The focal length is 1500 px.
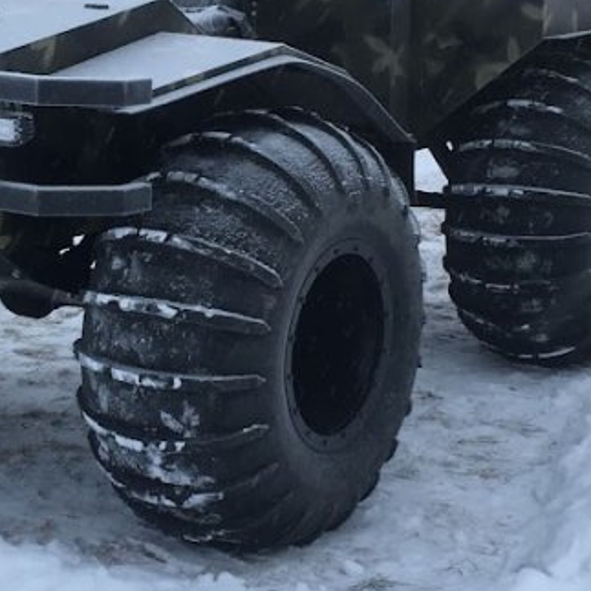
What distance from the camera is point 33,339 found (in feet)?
19.0

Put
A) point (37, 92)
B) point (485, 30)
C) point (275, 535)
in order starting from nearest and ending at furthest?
point (37, 92)
point (275, 535)
point (485, 30)

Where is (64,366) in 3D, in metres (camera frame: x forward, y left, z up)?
(5.44, 0.84, -0.26)

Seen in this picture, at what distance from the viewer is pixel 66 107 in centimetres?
324

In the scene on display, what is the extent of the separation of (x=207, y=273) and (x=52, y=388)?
2012 mm

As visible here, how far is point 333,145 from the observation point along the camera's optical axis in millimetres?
3680

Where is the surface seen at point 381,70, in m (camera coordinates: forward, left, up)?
(5.01, -0.29, 0.75)

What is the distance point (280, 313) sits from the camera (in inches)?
133

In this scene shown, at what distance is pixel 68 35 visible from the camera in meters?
3.30

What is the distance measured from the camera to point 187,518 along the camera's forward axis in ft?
11.3

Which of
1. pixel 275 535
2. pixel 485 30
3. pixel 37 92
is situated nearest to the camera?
pixel 37 92

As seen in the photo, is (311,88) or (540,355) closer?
(311,88)

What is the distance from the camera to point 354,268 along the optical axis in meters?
3.90

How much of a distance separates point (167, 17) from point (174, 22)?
40mm

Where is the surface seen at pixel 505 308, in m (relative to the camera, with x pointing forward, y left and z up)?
(5.18, -0.72, -0.04)

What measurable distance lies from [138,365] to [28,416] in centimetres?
167

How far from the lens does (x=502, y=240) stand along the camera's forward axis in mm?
5089

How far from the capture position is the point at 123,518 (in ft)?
13.0

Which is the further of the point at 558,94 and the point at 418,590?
the point at 558,94

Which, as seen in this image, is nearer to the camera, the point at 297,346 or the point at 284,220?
the point at 284,220

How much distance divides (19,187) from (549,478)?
6.52ft

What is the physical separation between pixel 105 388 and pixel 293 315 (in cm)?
48

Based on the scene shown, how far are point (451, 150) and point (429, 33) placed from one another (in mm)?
667
